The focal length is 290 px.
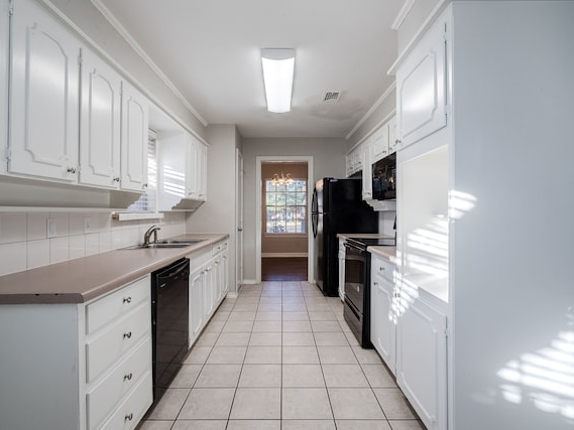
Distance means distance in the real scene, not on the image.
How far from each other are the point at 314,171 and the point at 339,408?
382 centimetres

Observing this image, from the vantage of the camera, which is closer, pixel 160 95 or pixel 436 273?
pixel 436 273

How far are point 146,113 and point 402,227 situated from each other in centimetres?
213

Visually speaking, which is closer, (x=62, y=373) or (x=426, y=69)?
(x=62, y=373)

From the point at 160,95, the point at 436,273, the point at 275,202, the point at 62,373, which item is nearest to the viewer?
the point at 62,373

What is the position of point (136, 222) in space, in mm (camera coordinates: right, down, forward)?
(-1436, 68, 2802)

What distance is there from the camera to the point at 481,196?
4.34 ft

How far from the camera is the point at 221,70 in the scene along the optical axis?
8.90 feet

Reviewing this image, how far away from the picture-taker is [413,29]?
1800 mm

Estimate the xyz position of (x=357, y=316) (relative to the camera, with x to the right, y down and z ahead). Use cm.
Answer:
(67, 97, 281)

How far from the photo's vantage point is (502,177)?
52.3 inches

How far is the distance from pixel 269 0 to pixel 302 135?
10.4 feet

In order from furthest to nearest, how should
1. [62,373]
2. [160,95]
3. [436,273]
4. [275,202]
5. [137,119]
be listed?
1. [275,202]
2. [160,95]
3. [137,119]
4. [436,273]
5. [62,373]

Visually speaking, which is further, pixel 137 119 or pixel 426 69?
pixel 137 119

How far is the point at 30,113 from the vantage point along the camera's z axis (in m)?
1.27

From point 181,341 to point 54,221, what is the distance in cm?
120

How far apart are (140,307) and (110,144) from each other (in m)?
1.05

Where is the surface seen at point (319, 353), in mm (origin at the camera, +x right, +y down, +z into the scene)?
(281, 1215, 2572)

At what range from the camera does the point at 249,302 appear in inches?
159

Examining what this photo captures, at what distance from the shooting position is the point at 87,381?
1.21 meters

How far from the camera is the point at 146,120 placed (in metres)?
2.37

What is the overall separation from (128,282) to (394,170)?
2.13 m

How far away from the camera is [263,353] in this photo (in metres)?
2.56
